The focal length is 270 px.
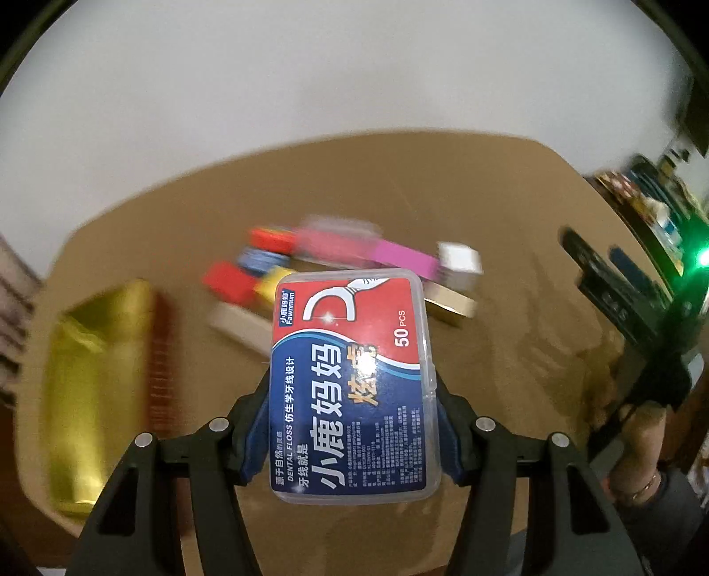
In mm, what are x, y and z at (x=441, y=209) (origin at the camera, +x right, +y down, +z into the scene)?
(127, -132, 369)

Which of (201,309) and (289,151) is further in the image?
(289,151)

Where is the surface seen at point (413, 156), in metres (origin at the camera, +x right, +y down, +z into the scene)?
(0.105, -0.256, 0.431)

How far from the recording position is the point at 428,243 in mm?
338

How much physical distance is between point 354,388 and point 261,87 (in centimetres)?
48.2

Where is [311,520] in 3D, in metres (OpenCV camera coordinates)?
(-0.039, 0.200, 0.186)

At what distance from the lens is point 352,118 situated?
0.428 meters

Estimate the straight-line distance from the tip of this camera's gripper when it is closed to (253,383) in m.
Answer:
0.166

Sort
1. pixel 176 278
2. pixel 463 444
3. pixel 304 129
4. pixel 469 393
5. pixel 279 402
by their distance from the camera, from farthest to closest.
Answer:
pixel 304 129 → pixel 176 278 → pixel 469 393 → pixel 279 402 → pixel 463 444

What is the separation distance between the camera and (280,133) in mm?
424

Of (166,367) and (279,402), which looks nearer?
(279,402)

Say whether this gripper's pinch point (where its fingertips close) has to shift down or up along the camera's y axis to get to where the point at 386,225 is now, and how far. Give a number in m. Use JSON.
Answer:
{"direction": "up", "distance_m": 0.135}

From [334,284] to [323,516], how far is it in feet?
0.713

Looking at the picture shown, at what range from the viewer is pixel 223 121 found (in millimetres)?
366

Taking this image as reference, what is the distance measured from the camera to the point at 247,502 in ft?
0.635

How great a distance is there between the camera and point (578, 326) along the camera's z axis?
10.81 inches

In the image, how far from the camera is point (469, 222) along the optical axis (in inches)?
14.12

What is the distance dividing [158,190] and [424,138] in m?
0.556

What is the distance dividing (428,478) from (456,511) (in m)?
0.188

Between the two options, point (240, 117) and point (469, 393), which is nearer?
point (469, 393)

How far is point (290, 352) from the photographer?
9.8cm

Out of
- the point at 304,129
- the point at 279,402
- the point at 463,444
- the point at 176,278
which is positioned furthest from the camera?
the point at 304,129

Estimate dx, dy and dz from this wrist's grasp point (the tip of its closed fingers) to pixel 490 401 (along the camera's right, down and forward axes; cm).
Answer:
(14.0, 6.9, 11.2)

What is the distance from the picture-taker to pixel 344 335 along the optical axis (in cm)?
10.1

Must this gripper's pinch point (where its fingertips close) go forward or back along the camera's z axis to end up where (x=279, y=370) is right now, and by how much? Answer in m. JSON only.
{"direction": "back", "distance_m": 0.035}

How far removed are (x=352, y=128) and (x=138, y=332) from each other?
487 millimetres

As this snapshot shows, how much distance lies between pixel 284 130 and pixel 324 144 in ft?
0.271
